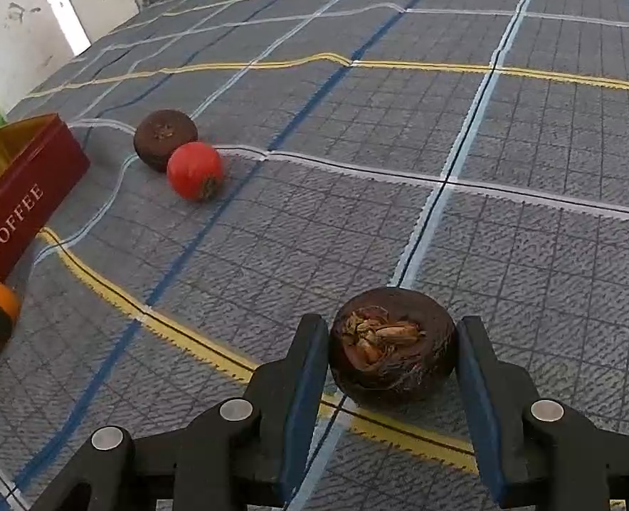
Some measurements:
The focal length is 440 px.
[request] Does the spot at pixel x=242, y=327 lie beyond 10 cm of the camera? Reply YES or NO.
[reply] YES
[request] If I drew a straight line from the plaid-covered table at x=601, y=158 to the spot at pixel x=21, y=104, how long would it be? [cm] Roughly is fine. Use a full sentence.
[reply] A string stretched from the plaid-covered table at x=601, y=158 to the spot at pixel x=21, y=104 would measure 81 cm.
[request] Could you figure out which of the plaid-covered table at x=601, y=158 and the spot at pixel x=128, y=457 is farther away? Use a full sentence.
[reply] Between the spot at pixel x=128, y=457 and the plaid-covered table at x=601, y=158, the one that lies farther from the camera is the plaid-covered table at x=601, y=158.
[request] which one closer to camera, the spot at pixel x=261, y=83 or the spot at pixel x=442, y=220? Use a full sentence.
[reply] Comparing how far the spot at pixel x=261, y=83 and the spot at pixel x=442, y=220 are from the camera, the nearer is the spot at pixel x=442, y=220.
[request] How far away does the spot at pixel x=168, y=133 sit from the point where this was shot? [cm] Roughly is fine. Use a full sentence.
[reply] The spot at pixel x=168, y=133 is at a depth of 26 cm.
[request] Depth reading at the spot at pixel x=245, y=462? [cm] Roughly is fine. Use a full sentence.
[reply] From where the picture was taken, the spot at pixel x=245, y=462 is about 8 cm away.
[request] Depth of the spot at pixel x=21, y=104 from the viewer? [cm] Roughly is fine. Use a full sentence.
[reply] The depth at the spot at pixel x=21, y=104 is 60 cm.
[request] Kindly provide the distance between the spot at pixel x=442, y=220 and the spot at pixel x=168, y=133. [cm] Roughly is fine. Use a full sentence.
[reply] Going straight from the spot at pixel x=442, y=220 to the spot at pixel x=168, y=133 covers 18 cm.
